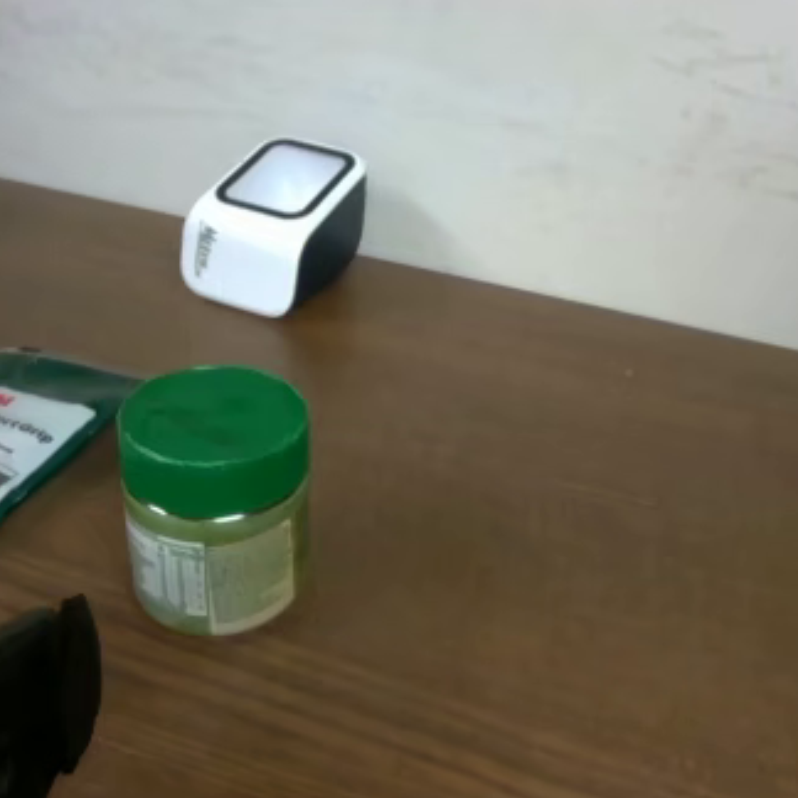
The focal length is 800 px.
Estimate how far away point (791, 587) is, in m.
0.37
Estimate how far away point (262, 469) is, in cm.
27.0
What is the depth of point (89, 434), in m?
0.38
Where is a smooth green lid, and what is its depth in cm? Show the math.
Pixel: (215, 422)
Endpoints: (121, 443), (306, 443)
Apparent size = 306 - 121 = 185 px
Actual size: about 6.1 cm
Distance from the camera = focal length * actual size / apparent size = 800 * 6.1 / 185 = 26.4 cm
